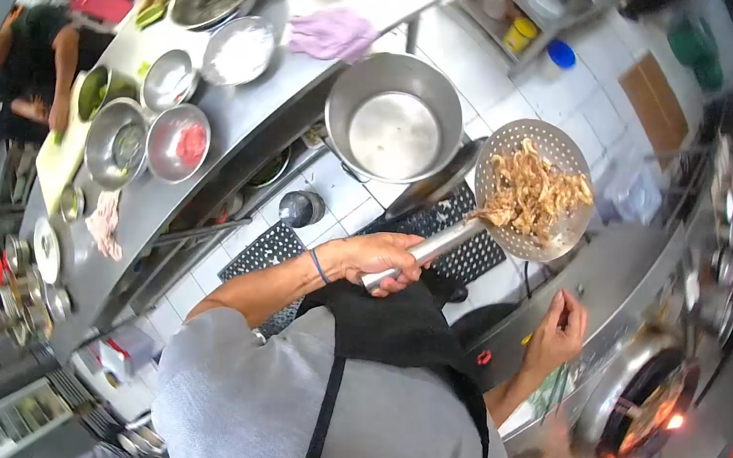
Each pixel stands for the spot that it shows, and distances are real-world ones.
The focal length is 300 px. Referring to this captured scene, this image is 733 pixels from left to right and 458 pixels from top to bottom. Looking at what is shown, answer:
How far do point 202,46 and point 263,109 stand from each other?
213 millimetres

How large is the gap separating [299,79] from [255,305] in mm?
444

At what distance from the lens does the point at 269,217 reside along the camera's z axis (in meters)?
1.421

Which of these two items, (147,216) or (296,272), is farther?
(147,216)

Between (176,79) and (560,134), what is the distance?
0.820 metres

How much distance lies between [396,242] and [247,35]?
52.0 cm

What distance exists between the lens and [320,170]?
1343 millimetres

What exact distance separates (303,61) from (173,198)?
45.0 cm

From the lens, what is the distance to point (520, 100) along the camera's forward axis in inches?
50.43

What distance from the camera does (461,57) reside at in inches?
52.68

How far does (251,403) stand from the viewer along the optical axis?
0.161m

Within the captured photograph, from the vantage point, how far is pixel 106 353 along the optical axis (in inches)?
50.15

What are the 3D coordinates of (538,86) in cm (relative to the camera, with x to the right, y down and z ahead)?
(91.1, -73.1, 122.7)

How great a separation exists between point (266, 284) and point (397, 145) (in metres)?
0.788

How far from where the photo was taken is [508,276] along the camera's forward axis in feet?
4.298

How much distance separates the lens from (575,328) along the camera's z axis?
1.011 feet

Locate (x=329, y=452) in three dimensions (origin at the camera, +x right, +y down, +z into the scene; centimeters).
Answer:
(-1.9, 14.4, 15.1)

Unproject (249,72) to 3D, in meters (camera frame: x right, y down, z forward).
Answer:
(-0.231, -0.324, 0.515)

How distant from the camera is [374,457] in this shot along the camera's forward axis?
0.523 ft
